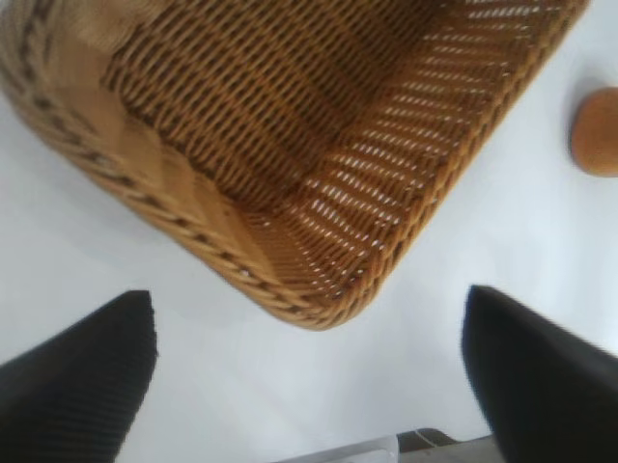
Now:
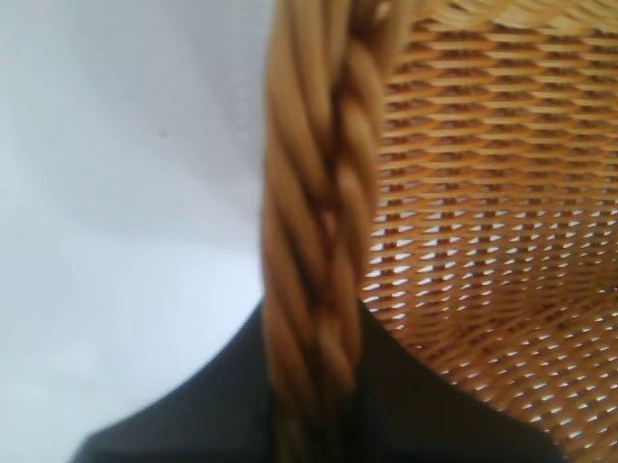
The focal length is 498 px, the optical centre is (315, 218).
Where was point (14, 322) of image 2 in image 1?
[70, 255]
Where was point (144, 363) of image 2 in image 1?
[174, 260]
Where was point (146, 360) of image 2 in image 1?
[174, 257]
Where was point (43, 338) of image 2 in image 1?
[95, 261]
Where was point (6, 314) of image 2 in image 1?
[61, 251]
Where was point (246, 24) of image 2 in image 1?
out of view
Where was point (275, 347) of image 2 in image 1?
on the gripper
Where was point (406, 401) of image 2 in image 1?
on the gripper
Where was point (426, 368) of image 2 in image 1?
on the gripper
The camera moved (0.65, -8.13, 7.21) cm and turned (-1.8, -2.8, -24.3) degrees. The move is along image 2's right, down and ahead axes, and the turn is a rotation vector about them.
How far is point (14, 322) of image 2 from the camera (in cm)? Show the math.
Same point in image 1: (70, 255)
Lens distortion: small
With the camera's turn undone = (70, 255) rotated by (1.8, 2.8, 24.3) degrees = (108, 142)
Shift in y = 142 - 322 = -180 px
Pixels from centre = 142 - 218 = -76 px
Depth = (focal length × move down - pixels from centre × move ahead) / shift = (498 × (-8.13) - (-76) × 7.21) / (-180) = (-4048.74 - (-547.96)) / (-180) = -3500.78 / (-180) = 19.4 cm
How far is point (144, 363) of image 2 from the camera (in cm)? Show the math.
Same point in image 1: (174, 260)
Lens distortion: small
With the camera's turn undone = (174, 260) rotated by (1.8, 2.8, 24.3) degrees = (198, 188)
Shift in y = 188 - 363 = -175 px
Pixels from centre = 188 - 218 = -30 px
Depth = (focal length × move down - pixels from centre × move ahead) / shift = (498 × (-8.13) - (-30) × 7.21) / (-175) = (-4048.74 - (-216.3)) / (-175) = -3832.44 / (-175) = 21.9 cm
